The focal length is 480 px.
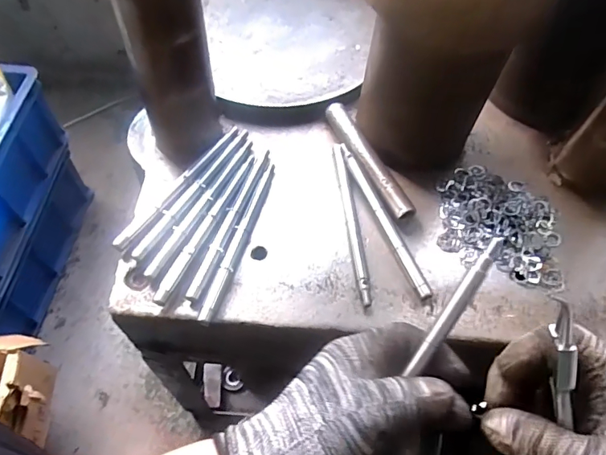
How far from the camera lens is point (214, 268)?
0.396 meters

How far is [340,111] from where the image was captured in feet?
1.576

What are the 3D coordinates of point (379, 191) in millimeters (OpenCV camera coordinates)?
(69, -32, 430)

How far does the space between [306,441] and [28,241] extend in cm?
66.5

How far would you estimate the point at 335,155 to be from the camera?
1.515ft

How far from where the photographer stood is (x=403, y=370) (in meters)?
0.307

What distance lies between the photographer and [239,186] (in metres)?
0.436

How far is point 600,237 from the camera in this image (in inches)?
17.27

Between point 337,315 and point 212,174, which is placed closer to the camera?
point 337,315

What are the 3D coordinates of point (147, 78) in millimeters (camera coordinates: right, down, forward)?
(-126, -121, 389)

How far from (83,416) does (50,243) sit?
298 millimetres

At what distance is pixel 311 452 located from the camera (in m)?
0.253

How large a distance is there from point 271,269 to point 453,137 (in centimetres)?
21.2

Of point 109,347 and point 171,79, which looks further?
point 109,347

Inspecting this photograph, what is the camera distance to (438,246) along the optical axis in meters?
0.424

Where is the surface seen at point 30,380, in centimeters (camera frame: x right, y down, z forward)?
(-33.5, 18.8, 58.9)

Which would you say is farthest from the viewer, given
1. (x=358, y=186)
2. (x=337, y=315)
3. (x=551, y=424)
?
(x=358, y=186)

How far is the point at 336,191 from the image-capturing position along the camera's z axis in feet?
1.472

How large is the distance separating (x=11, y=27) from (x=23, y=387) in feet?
2.581

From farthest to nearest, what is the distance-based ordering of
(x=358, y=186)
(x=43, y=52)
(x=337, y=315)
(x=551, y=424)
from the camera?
(x=43, y=52) → (x=358, y=186) → (x=337, y=315) → (x=551, y=424)

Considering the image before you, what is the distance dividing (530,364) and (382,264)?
0.534 feet

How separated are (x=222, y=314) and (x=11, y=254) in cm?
50.1

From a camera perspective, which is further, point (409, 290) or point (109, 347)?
point (109, 347)
